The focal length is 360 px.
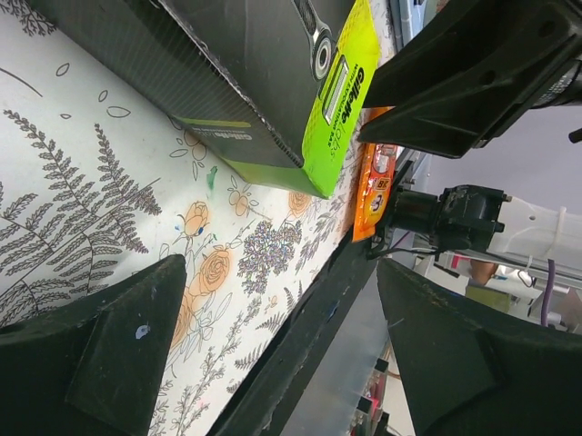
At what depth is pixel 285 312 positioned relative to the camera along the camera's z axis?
1.034ft

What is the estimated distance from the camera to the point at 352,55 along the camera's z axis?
0.18 metres

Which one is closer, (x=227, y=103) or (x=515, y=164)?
(x=227, y=103)

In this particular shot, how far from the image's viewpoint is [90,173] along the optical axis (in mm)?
133

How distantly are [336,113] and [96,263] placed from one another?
13.3 centimetres

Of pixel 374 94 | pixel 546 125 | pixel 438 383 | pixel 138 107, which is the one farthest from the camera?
pixel 546 125

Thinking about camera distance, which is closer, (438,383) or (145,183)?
(438,383)

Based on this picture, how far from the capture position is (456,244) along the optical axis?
0.48 m

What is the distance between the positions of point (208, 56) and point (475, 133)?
20.4cm

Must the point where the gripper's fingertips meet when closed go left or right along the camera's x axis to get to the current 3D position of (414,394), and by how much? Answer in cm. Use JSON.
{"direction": "right", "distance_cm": 4.2}

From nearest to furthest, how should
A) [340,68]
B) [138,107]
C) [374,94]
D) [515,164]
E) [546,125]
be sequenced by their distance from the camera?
[138,107], [340,68], [374,94], [546,125], [515,164]

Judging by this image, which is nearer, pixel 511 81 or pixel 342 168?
pixel 511 81

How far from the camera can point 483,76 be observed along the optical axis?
20.3 cm

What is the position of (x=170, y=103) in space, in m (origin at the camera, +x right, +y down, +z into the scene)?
(-0.043, -0.045, 0.136)

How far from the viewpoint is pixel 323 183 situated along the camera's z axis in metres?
0.18

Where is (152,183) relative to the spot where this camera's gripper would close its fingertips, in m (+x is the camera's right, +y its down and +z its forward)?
(-0.057, -0.035, 0.009)

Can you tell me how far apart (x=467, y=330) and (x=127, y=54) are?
122 mm

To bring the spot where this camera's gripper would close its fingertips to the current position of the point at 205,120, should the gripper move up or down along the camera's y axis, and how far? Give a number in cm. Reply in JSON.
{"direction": "up", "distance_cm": 5.8}

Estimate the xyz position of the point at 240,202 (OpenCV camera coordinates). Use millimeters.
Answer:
(-26, -12, 218)

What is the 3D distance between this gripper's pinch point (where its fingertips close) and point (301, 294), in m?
0.20

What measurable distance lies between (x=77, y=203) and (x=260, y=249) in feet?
0.45

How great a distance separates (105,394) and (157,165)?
100 mm

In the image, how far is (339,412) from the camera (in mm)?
623

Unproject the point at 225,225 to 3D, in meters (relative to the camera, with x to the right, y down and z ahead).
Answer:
(-0.034, 0.003, 0.212)

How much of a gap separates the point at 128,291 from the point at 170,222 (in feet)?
0.25

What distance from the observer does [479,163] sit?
732 millimetres

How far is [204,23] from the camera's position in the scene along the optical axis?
0.09 metres
